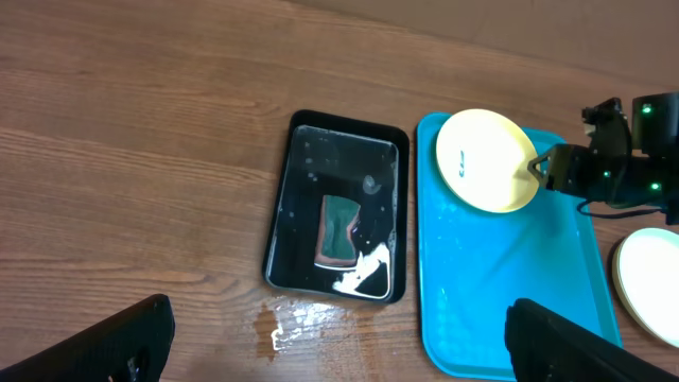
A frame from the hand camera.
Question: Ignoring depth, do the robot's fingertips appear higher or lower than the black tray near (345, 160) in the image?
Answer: Lower.

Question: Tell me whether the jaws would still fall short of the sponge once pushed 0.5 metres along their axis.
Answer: No.

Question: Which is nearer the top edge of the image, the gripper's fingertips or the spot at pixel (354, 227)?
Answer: The spot at pixel (354, 227).

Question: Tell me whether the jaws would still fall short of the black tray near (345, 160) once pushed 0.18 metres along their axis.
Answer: Yes.

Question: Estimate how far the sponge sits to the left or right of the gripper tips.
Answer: Left: 0.007 metres.

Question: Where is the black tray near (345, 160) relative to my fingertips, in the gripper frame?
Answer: Right: 0.006 metres / down: 0.120 metres / forward: 0.432 metres.

